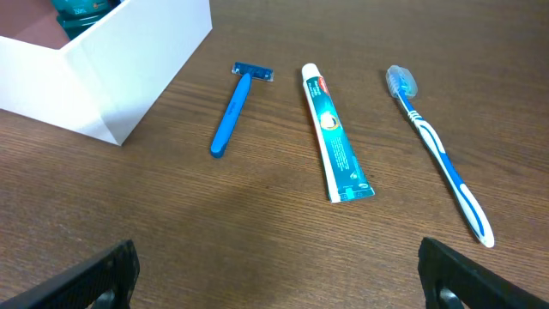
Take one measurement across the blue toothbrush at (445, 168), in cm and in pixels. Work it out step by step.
Real size ≈ 18.9 cm
Opposite edges: (392, 66), (486, 246)
Size in the image = √((486 − 392)² + (246 − 66)²) = 203 px
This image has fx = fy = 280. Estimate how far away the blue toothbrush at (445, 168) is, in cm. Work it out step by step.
Distance from the camera = focal length × real size / size in the image = 280 × 18.9 / 203 = 26.1 cm
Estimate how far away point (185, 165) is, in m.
0.229
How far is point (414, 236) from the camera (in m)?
0.206
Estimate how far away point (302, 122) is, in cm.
26.4
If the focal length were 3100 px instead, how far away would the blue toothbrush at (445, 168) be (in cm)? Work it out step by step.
Distance from the camera = focal length × real size / size in the image = 3100 × 18.9 / 203 = 288.6 cm
